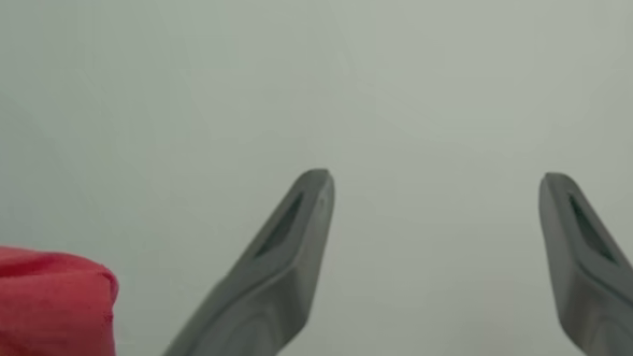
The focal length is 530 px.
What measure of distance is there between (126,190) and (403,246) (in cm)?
42.6

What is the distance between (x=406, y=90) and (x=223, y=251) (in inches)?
14.68

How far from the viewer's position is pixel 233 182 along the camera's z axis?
78.3 centimetres

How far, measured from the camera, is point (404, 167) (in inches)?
26.54

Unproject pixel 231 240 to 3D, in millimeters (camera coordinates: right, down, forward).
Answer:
(-120, 89, 815)

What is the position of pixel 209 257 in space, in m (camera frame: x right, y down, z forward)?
(-0.155, 0.117, 0.841)

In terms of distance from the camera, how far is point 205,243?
835 mm

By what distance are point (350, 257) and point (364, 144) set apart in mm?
166

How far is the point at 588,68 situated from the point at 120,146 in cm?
65.8

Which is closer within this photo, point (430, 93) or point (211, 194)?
point (430, 93)

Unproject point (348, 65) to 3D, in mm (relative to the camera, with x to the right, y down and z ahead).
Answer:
(38, -143, 662)

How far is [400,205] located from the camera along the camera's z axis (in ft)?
2.274

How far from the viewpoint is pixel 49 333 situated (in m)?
0.259

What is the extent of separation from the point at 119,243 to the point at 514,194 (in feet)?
2.000

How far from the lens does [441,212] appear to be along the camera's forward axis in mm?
673

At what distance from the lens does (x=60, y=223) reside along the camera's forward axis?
93.2 centimetres

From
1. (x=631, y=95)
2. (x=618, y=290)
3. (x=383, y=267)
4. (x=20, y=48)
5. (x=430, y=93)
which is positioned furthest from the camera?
(x=20, y=48)

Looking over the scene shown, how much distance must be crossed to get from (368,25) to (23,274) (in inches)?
18.71

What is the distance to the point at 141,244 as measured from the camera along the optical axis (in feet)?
2.898

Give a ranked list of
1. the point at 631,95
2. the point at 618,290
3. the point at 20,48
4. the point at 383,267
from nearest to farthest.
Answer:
the point at 618,290, the point at 631,95, the point at 383,267, the point at 20,48

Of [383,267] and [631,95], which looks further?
[383,267]

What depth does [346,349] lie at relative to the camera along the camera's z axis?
31.47 inches

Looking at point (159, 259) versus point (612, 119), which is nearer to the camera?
point (612, 119)
